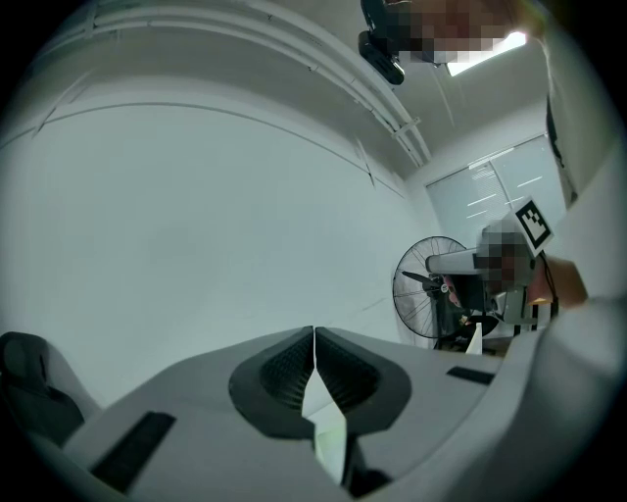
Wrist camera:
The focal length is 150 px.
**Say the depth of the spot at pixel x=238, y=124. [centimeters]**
It's about 56.9 cm away.

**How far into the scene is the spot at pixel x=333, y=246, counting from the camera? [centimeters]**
The camera is 73.7 cm from the spot at pixel x=333, y=246.

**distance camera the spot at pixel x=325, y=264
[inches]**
Its depth is about 26.8 in.

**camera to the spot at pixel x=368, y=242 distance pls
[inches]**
37.0 in from the camera.

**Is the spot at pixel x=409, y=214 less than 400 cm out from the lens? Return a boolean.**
True

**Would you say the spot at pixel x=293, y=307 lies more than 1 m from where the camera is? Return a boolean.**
False

